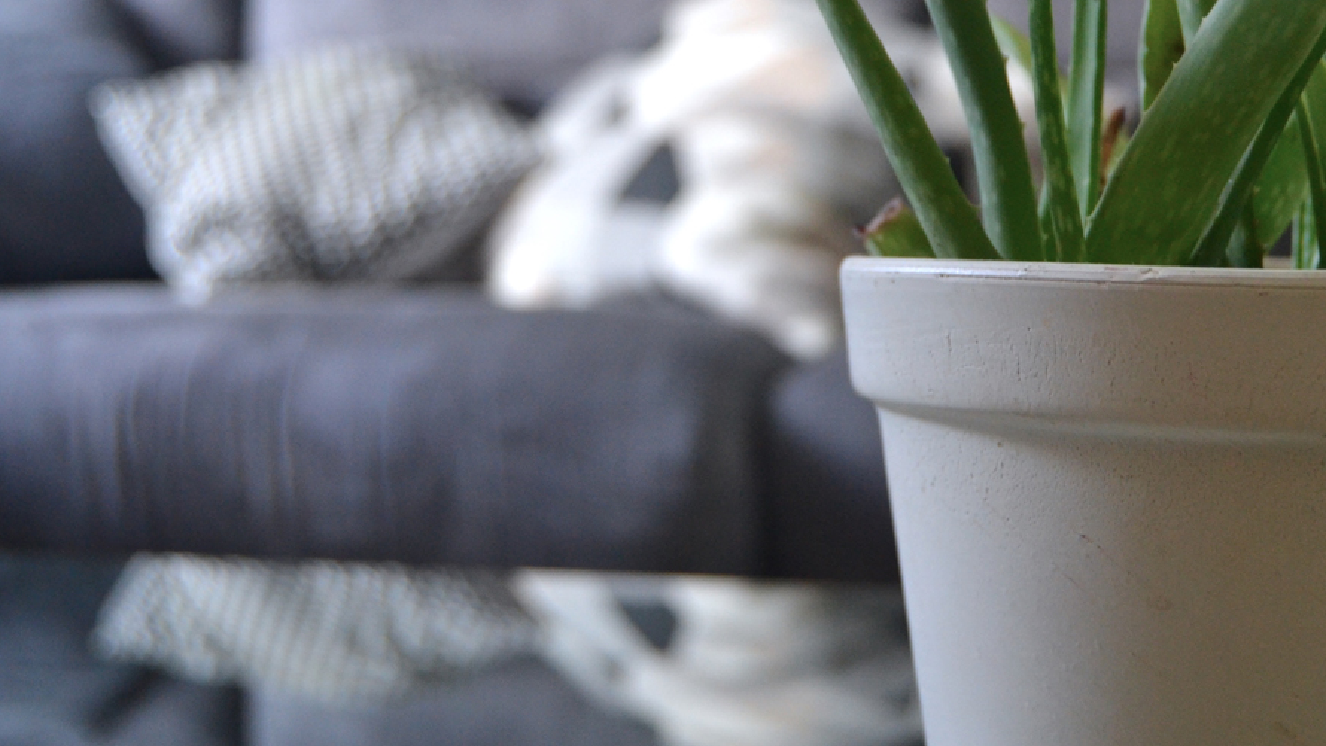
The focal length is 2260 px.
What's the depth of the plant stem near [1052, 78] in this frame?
0.64 m

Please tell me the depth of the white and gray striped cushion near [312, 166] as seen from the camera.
2.24 m

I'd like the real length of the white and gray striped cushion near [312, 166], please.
0.41 m

